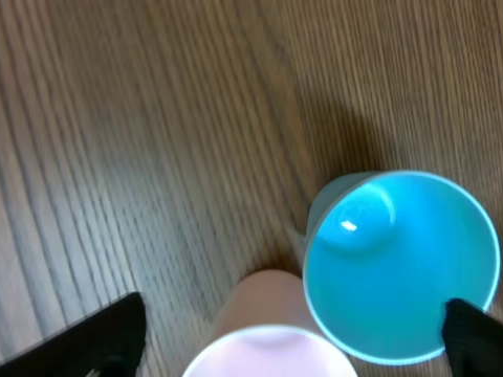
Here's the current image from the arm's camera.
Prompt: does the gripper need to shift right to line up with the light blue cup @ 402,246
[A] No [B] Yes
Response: B

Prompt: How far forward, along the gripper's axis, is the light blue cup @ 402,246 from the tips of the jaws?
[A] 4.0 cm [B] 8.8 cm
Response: B

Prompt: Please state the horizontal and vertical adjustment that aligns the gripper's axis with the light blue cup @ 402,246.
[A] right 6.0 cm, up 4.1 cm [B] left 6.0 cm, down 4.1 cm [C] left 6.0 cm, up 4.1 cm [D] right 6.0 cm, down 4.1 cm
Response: D

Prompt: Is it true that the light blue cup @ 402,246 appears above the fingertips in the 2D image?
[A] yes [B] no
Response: A

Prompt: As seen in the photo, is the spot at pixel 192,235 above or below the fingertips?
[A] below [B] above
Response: B

